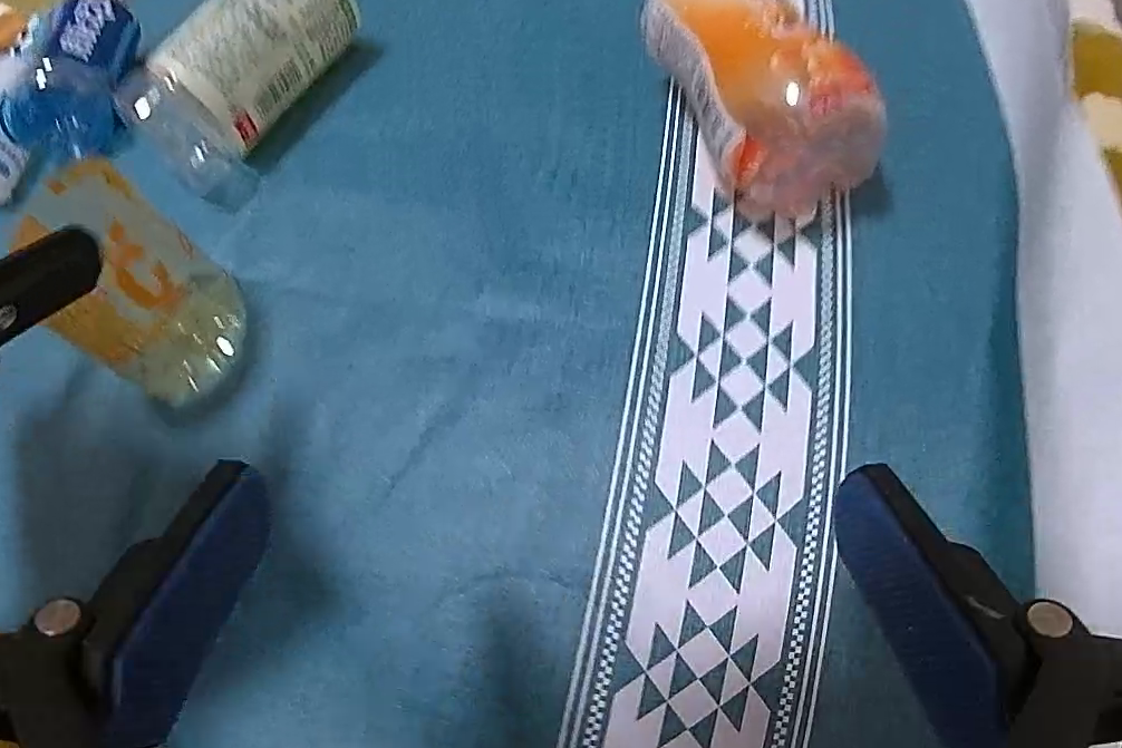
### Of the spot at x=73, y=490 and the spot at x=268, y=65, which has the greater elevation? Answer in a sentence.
The one that's higher is the spot at x=268, y=65.

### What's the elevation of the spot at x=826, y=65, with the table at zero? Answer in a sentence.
The spot at x=826, y=65 is 5.7 centimetres above the table.

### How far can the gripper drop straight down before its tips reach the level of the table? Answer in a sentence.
The tool tip's height over the table is 7.5 centimetres.

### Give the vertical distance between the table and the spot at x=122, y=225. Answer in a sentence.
The spot at x=122, y=225 is 7.1 centimetres above the table.

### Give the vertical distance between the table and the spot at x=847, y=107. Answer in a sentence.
The spot at x=847, y=107 is 5.2 centimetres above the table.

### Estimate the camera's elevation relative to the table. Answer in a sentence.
The lens's height over the table is 20.5 centimetres.

